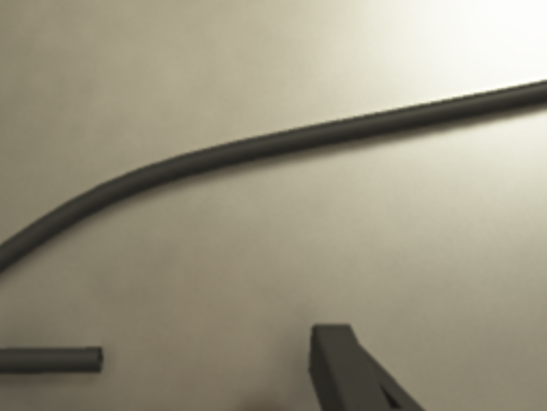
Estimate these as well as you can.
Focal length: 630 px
How far would I have to move to get from pixel 543,186 to pixel 39,52 in a straight line, in centimetres? Round it. Tell me briefly. Around 13 centimeters, point to point.
Straight-line distance, pixel 190,171 to pixel 162,276, in centimetres? Round it. Tell me briefly. 3 centimeters or so.
Say whether pixel 543,186 is located less than 9 centimeters from the camera that shot this. no
For this image, determine the depth of pixel 39,52. (Unit: centimetres) Round it. Answer in a sentence. Pixel 39,52 sits about 16 centimeters away.
